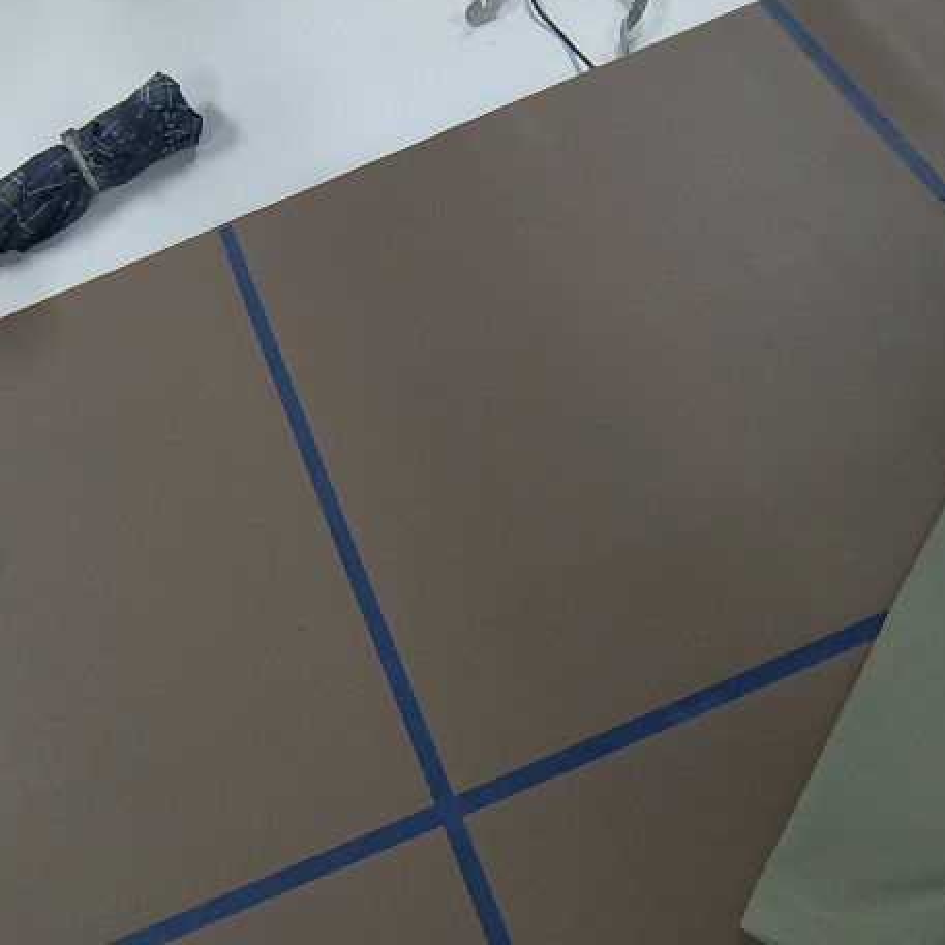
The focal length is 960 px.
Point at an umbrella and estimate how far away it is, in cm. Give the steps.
Location: (147, 127)
Edges: (43, 152), (82, 212)
Size in the image = sqrt((82 - 43)^2 + (212 - 152)^2) = 72 px
True size: about 5.6 cm
Distance from the camera = focal length * true size / size in the image = 960 * 5.6 / 72 = 74.7 cm
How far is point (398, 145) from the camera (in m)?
0.788
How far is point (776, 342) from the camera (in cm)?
54.3
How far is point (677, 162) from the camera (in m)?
0.608
